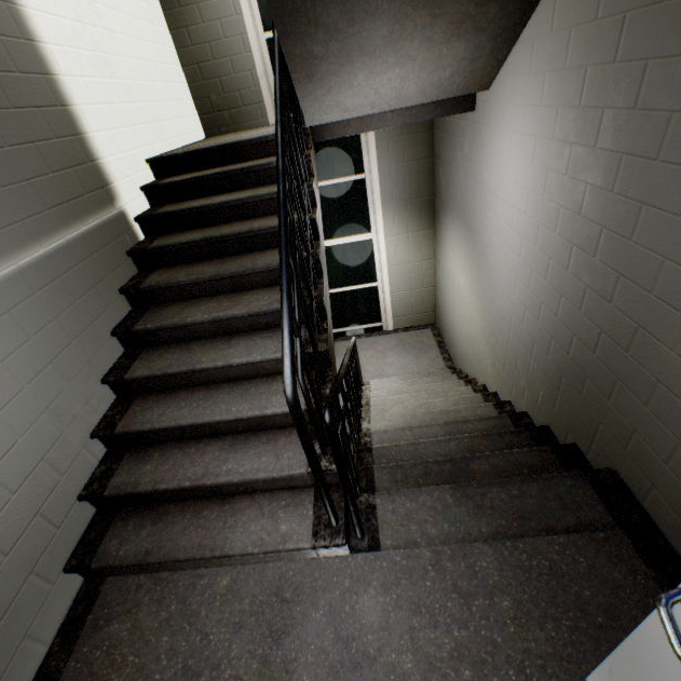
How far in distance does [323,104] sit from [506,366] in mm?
2738

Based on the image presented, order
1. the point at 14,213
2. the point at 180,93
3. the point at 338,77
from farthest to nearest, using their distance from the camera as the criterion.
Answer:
the point at 180,93
the point at 338,77
the point at 14,213

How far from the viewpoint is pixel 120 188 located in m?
2.71

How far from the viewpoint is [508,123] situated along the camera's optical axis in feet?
8.32

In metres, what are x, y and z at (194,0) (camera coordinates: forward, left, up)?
(3.81, 1.62, 3.78)

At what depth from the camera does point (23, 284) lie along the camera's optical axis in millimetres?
1818

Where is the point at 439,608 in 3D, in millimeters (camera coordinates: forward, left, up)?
(1565, -447, -1205)

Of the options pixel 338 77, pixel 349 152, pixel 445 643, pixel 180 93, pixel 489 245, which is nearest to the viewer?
pixel 445 643

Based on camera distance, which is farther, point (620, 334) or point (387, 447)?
point (387, 447)

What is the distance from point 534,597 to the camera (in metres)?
1.54

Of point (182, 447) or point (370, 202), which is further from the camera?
point (370, 202)

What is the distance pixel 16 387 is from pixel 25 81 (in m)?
1.79

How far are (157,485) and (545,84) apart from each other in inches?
127

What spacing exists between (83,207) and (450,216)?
12.5 feet

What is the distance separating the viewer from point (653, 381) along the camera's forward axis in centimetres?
157

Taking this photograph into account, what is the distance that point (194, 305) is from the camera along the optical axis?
250 centimetres

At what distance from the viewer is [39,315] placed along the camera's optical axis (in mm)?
1884

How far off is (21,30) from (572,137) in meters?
3.23

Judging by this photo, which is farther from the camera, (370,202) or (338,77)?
(370,202)

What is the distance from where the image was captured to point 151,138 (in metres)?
3.26

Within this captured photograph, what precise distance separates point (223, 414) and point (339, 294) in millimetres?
4384

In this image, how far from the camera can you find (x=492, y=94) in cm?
272

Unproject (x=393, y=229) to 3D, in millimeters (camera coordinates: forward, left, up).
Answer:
(5335, -815, 1722)
